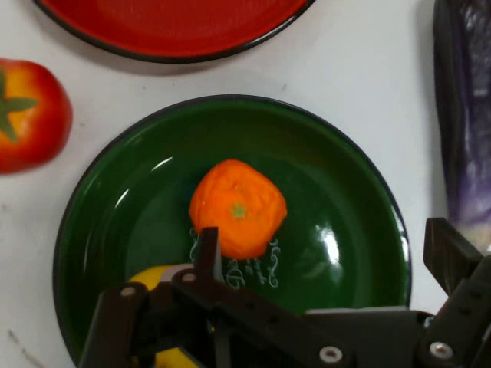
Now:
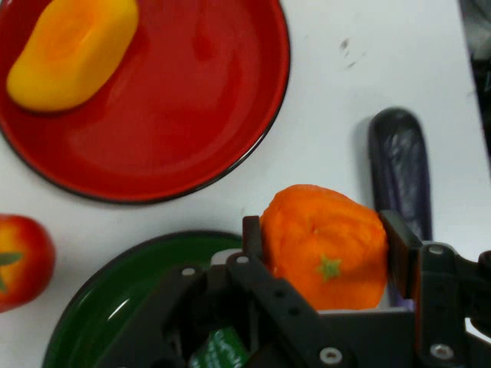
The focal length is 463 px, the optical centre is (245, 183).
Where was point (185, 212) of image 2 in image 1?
[218, 84]
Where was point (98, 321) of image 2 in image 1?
[119, 193]
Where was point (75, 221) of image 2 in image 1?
[93, 85]
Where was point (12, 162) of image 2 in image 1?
[22, 12]
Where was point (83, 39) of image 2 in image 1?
out of view
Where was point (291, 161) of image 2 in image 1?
[343, 33]
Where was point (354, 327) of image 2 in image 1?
on the gripper
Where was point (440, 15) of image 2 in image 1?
out of view
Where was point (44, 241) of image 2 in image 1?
[60, 94]
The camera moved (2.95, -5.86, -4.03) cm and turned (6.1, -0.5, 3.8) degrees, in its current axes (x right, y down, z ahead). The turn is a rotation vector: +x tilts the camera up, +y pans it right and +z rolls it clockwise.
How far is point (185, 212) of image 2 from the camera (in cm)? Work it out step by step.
In image 1: (218, 84)
Lens distortion: small
Corrected for the turn = (218, 84) rotated by (-6.1, 0.5, -3.8) degrees = (218, 136)
Disparity in y = 136 - 212 = -76 px
Pixels from centre = 136 - 183 = -47 px
Depth = (focal length * move down - pixels from centre * move ahead) / disparity = (463 * (-5.86) - (-47) * (-4.03)) / (-76) = (-2713.18 - 189.41) / (-76) = -2902.59 / (-76) = 38.2 cm
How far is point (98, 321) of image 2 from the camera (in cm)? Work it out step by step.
In image 1: (119, 193)
Lens distortion: small
Corrected for the turn = (119, 193) rotated by (-6.1, 0.5, -3.8) degrees = (125, 251)
Disparity in y = 251 - 321 = -70 px
Pixels from centre = 251 - 183 = 68 px
Depth = (focal length * move down - pixels from centre * move ahead) / disparity = (463 * (-5.86) - 68 * (-4.03)) / (-70) = (-2713.18 - (-274.04)) / (-70) = -2439.14 / (-70) = 34.8 cm
